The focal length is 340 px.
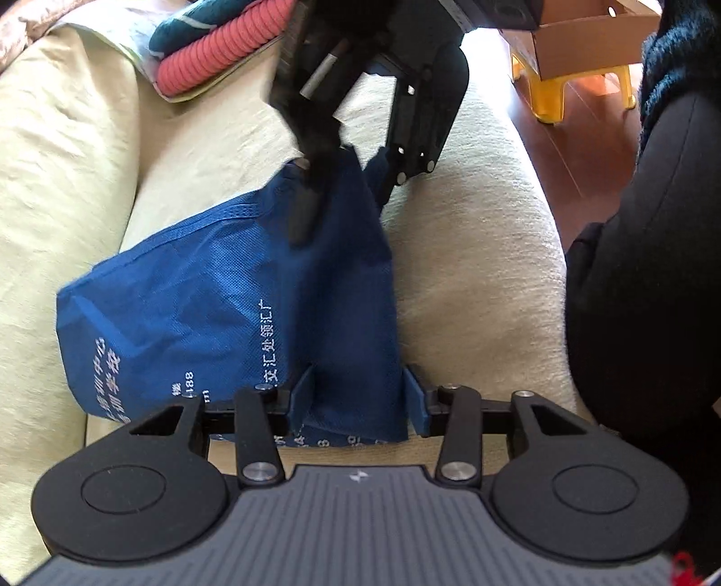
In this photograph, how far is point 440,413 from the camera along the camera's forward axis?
99mm

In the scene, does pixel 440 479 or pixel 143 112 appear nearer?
pixel 440 479

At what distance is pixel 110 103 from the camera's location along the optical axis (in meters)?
0.40

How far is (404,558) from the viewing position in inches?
1.55

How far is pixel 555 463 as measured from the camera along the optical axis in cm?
5.6

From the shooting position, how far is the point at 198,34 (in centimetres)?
43.2

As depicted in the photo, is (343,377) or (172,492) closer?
(172,492)

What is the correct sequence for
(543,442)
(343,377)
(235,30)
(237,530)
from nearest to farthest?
(237,530) → (543,442) → (343,377) → (235,30)

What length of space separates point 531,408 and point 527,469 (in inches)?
1.29

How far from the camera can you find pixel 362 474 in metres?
0.06

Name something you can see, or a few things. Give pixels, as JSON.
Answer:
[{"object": "bag", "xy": [216, 293]}, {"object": "sofa", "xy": [473, 252]}]

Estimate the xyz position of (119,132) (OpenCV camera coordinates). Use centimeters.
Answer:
(-43.3, -29.1, 42.3)

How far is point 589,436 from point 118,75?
0.76 meters

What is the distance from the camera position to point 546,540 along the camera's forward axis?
3.8cm

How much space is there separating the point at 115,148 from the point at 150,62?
208mm

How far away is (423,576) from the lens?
3.6 centimetres

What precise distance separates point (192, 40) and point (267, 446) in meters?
0.71

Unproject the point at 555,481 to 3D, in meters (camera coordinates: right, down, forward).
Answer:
(0.037, 0.036, 0.051)
